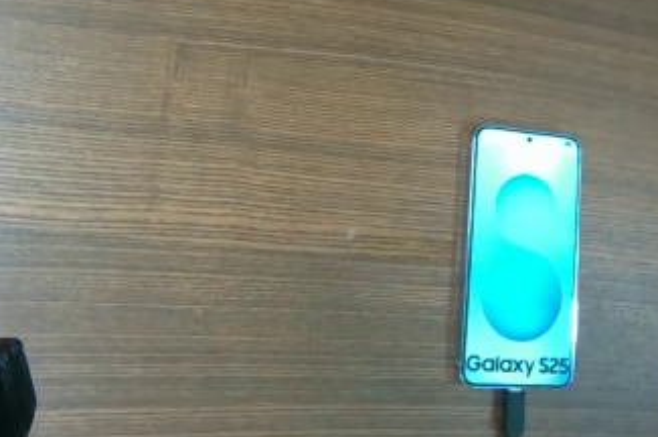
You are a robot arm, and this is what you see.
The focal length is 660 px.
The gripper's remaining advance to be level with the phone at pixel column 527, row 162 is 10.6 inches.
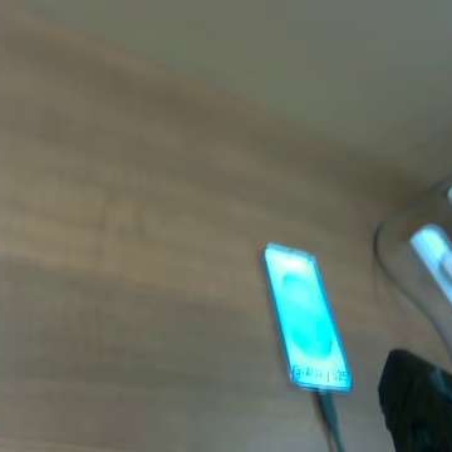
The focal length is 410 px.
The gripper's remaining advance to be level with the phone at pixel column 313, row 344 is 8.7 inches.
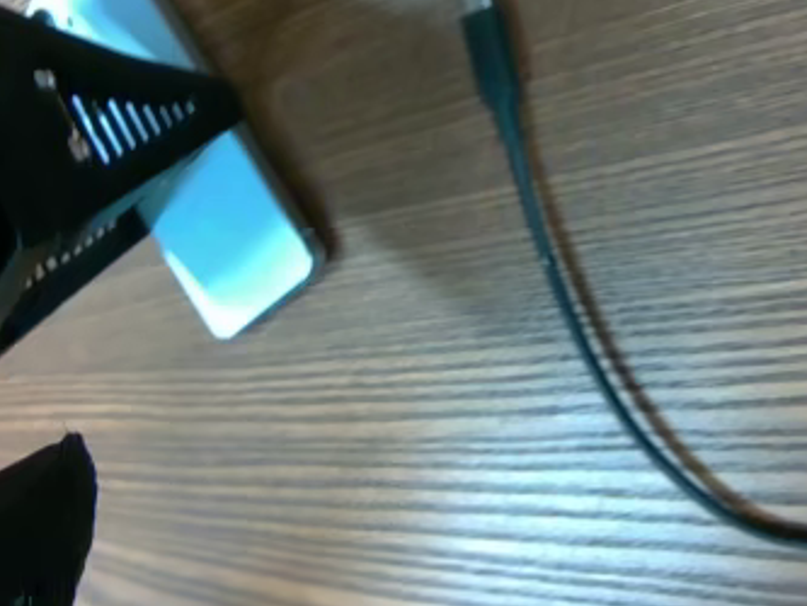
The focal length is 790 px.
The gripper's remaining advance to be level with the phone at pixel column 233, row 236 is 6.5 inches.
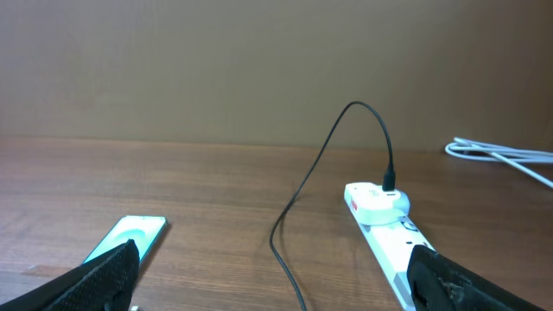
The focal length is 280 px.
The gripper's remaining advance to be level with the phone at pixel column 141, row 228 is 8.9 inches.
